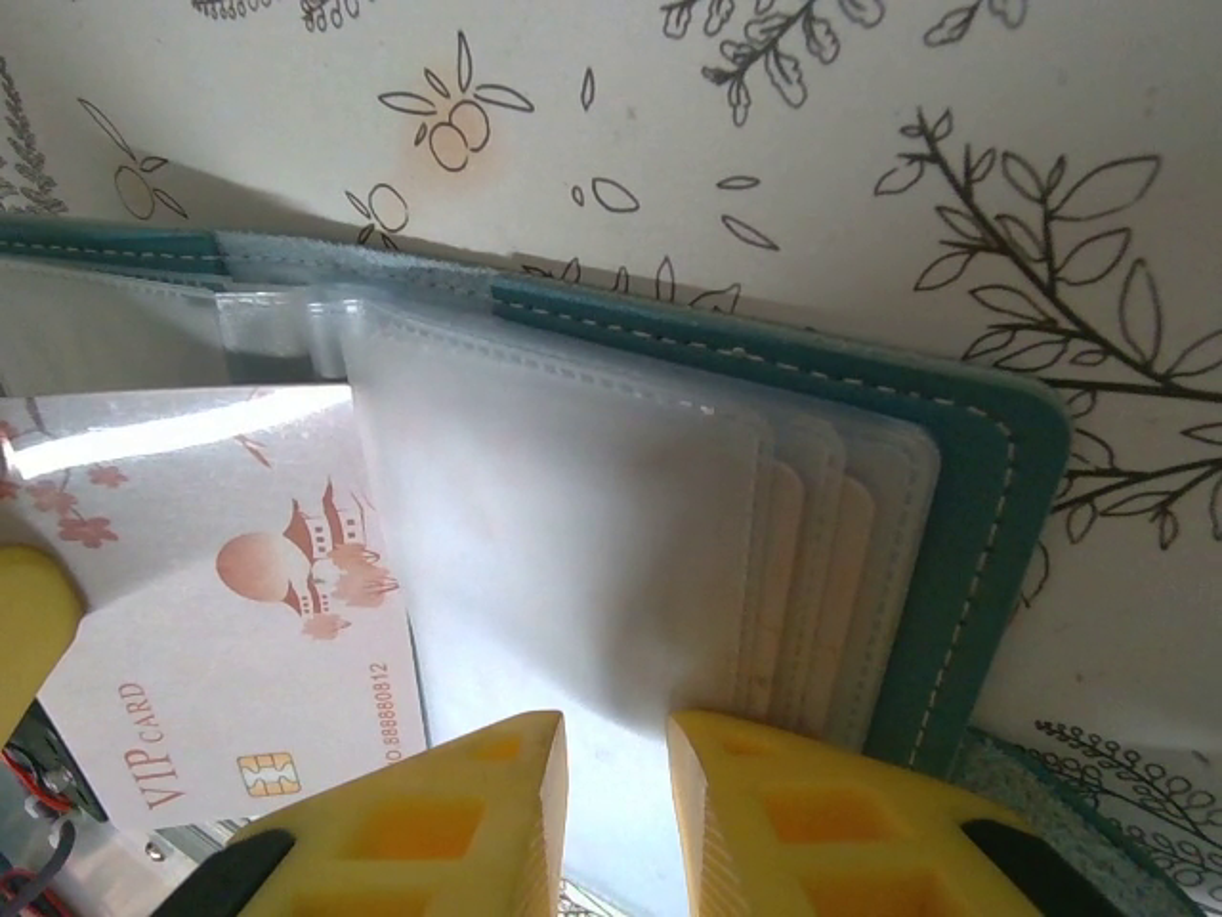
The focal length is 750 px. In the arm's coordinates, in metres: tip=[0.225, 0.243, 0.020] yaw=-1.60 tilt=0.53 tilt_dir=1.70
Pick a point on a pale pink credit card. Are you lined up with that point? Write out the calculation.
Pale pink credit card: at (235, 679)
Spot straight below the gripper: (636, 726)
Error right in the picture ≈ -0.060 m
Error up in the picture ≈ -0.007 m, after correcting for the viewing angle (in raw pixels, the point is above the landing spot)
Picture right, in the arm's axes = (cos(yaw), sin(yaw)) = (cos(-1.60), sin(-1.60)) = (-0.029, -1.000)
Picture up, in the arm's axes = (-sin(yaw), cos(yaw)) = (1.000, -0.029)
Move = error right × picture right + error up × picture up = -0.060 × (-0.029, -1.000) + (-0.007) × (1.000, -0.029) = (-0.005, 0.060) m
Target = tip + move = (0.225, 0.243) + (-0.005, 0.060) = (0.220, 0.303) m
Length of the move = √((-0.005)² + 0.060²) = 0.060 m
Lined up (within 0.02 m)? 0.060 ≥ 0.02, so no
